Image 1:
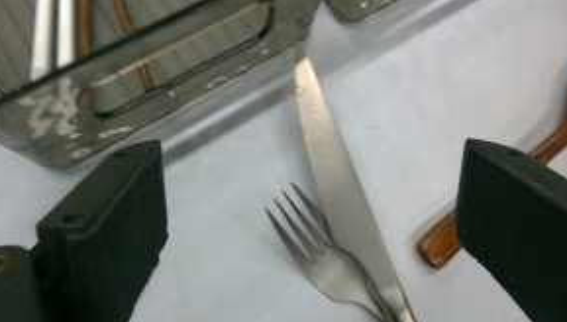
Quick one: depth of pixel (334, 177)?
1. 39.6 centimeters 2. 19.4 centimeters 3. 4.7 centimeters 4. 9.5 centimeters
2. 19.4 centimeters
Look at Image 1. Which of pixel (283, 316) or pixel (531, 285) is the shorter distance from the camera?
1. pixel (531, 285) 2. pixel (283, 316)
1. pixel (531, 285)
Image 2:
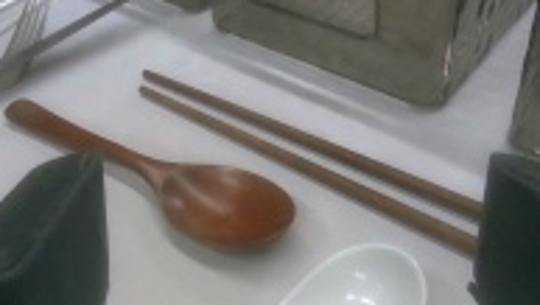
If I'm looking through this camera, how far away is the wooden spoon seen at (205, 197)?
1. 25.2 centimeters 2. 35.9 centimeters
1. 25.2 centimeters
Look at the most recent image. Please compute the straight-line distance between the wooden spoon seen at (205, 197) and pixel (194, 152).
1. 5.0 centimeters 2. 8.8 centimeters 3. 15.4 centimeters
1. 5.0 centimeters
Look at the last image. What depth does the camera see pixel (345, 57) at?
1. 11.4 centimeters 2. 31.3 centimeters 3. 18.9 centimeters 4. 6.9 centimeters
2. 31.3 centimeters
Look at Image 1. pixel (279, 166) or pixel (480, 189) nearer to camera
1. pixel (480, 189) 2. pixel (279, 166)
1. pixel (480, 189)
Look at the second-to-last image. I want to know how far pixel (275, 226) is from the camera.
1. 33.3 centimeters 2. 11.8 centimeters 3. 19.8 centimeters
3. 19.8 centimeters
